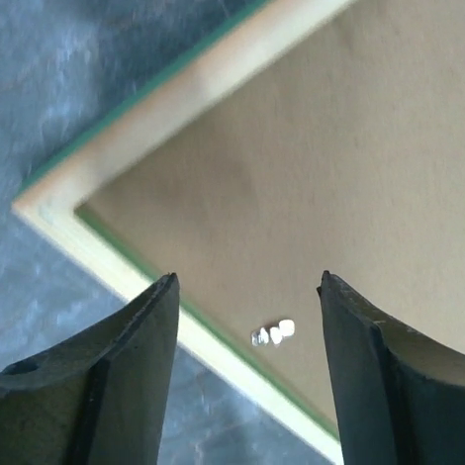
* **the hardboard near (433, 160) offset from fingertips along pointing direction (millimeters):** 61
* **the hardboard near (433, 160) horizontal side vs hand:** right
